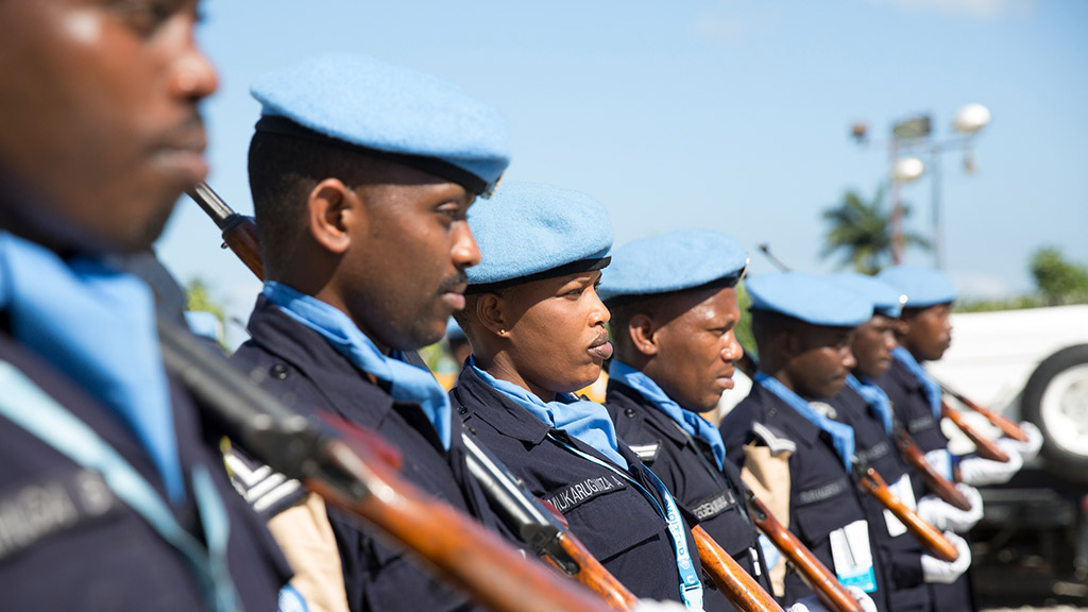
Weighing the lanyard at (669, 516) against the id badge at (853, 557) for camera distance, the nearer is the lanyard.
Measured from the camera, the name tag at (585, 491) is 1.9 metres away.
Given the rifle at (887, 496) and the light blue neck scarf at (368, 355), the farther one from the lens is the rifle.
From the viewpoint of this photo, the white glove at (952, 512) is 3.4 metres away.
Straight-line distance, the id badge at (853, 557) to the lanyard at (669, 516): 0.7 metres.
In this image, the depth of the spot at (631, 381) is roughly 2.4 metres.
The distance from the white glove at (952, 512) to the rifle at (887, 496) is 0.5 metres.
Between the spot at (879, 353) and the spot at (651, 434), the one closer to the camera is the spot at (651, 434).
